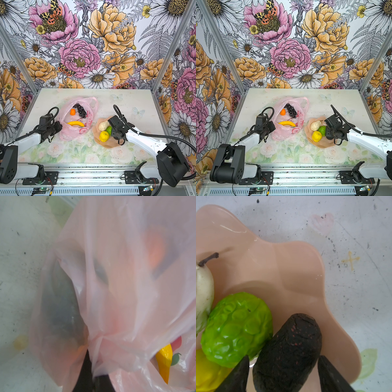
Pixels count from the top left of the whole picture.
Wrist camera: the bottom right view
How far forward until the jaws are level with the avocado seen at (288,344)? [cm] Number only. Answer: 0.6
